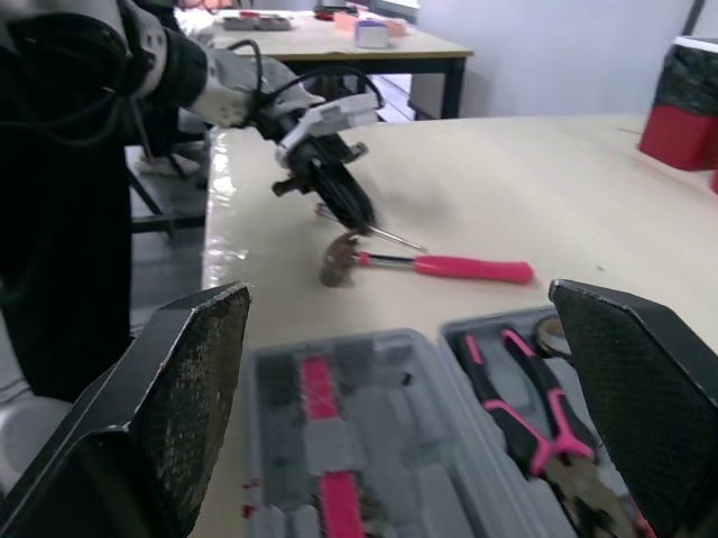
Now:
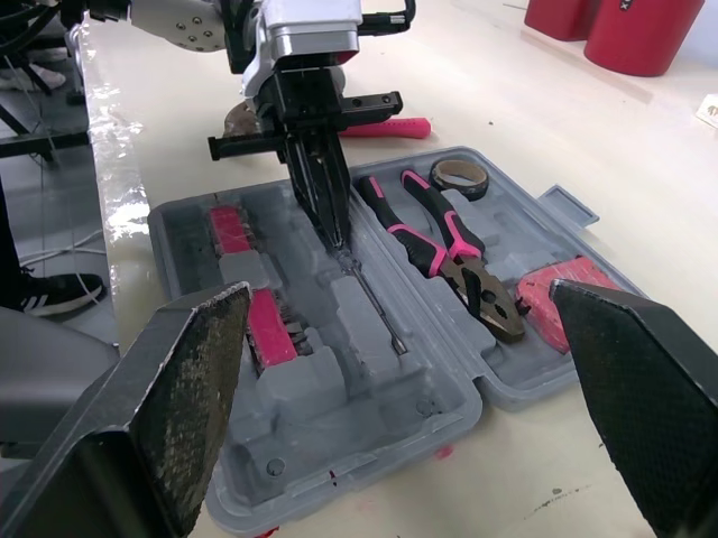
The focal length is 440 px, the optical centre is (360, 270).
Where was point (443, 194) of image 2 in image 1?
[548, 364]
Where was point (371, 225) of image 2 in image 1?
[466, 399]
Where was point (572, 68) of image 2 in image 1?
[696, 204]
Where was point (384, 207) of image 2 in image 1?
[481, 376]
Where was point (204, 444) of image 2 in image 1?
on the gripper
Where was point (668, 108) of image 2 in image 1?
out of view
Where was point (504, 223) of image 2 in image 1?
hidden
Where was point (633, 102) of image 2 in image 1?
out of view
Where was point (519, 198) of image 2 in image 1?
hidden
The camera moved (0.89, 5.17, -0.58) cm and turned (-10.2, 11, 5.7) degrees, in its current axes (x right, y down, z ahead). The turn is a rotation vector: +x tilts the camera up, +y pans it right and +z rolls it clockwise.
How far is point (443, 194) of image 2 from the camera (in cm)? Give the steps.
Match in image 1: (548, 364)
Lens distortion: small
Without the rotation = (548, 364) rotated by (10.2, -11, -5.7) degrees = (456, 267)
Disparity in y = 267 - 194 = 73 px
Pixels from centre = 267 - 270 = -3 px
Depth = (focal length · move down - pixels from centre · move ahead) / disparity = (440 · 5.17 - (-3) · (-0.58)) / 73 = (2274.8 - 1.74) / 73 = 2273.06 / 73 = 31.1 cm
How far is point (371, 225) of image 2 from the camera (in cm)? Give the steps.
Match in image 1: (466, 399)
Lens distortion: small
Without the rotation = (466, 399) rotated by (10.2, -11, -5.7) degrees = (385, 309)
Disparity in y = 309 - 225 = 84 px
Pixels from centre = 309 - 270 = 39 px
Depth = (focal length · move down - pixels from centre · move ahead) / disparity = (440 · 5.17 - 39 · (-0.58)) / 84 = (2274.8 - (-22.62)) / 84 = 2297.42 / 84 = 27.4 cm
